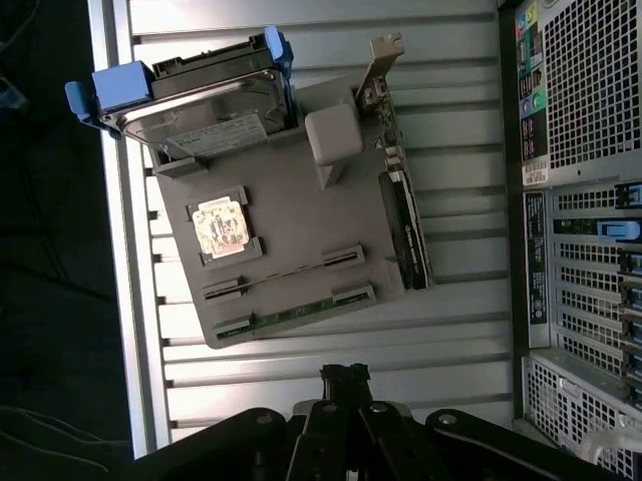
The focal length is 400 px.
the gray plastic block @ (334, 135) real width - 28 mm.
